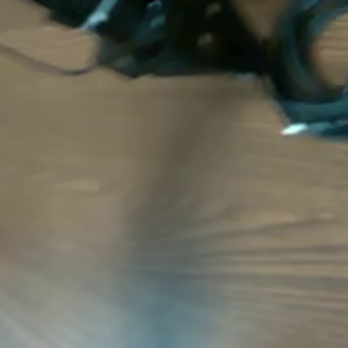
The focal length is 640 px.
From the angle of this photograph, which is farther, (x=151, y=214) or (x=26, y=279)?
(x=26, y=279)

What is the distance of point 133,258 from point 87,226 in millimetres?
84

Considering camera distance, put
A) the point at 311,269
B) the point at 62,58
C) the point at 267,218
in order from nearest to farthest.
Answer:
1. the point at 311,269
2. the point at 267,218
3. the point at 62,58

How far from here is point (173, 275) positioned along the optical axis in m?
0.557

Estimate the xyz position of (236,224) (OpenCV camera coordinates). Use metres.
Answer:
(0.049, 0.039, 0.492)

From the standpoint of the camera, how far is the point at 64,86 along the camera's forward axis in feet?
2.283

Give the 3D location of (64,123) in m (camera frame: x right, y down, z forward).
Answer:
(-0.114, -0.053, 0.697)

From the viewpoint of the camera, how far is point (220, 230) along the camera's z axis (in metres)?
0.507

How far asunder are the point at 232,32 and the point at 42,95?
15.02 inches

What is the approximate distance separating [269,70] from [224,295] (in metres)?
0.184

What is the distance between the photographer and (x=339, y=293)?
0.416 m

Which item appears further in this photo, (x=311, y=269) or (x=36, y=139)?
(x=36, y=139)

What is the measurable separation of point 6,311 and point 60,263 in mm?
155

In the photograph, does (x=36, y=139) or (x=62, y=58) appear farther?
(x=36, y=139)

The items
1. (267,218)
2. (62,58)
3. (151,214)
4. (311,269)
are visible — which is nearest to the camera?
(311,269)

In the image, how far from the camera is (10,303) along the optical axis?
81.3cm

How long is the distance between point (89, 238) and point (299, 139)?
293 millimetres

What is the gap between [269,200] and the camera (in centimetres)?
46.5

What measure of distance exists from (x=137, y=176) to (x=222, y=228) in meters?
0.121

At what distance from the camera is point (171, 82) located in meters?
0.555

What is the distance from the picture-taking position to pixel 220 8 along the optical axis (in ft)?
1.276

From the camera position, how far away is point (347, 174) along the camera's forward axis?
410 mm

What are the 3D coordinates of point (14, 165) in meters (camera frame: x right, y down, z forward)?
(-0.189, -0.010, 0.794)
